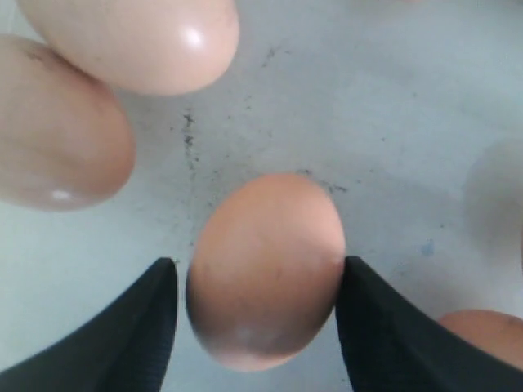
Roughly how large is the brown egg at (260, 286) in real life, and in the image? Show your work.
Actual size ≈ 5.5 cm
Endpoints: (237, 370), (293, 174)
Size in pixels = √((293 - 237)² + (370 - 174)²) = 204 px
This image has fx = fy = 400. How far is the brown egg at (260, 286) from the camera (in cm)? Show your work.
Distance from the camera = focal length × actual size / size in pixels = 400 × 5.5 / 204 = 10.8 cm
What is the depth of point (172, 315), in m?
0.112
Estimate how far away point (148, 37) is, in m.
0.090
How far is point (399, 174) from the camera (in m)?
0.131
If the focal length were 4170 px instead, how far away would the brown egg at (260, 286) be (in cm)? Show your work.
Distance from the camera = focal length × actual size / size in pixels = 4170 × 5.5 / 204 = 112.4 cm
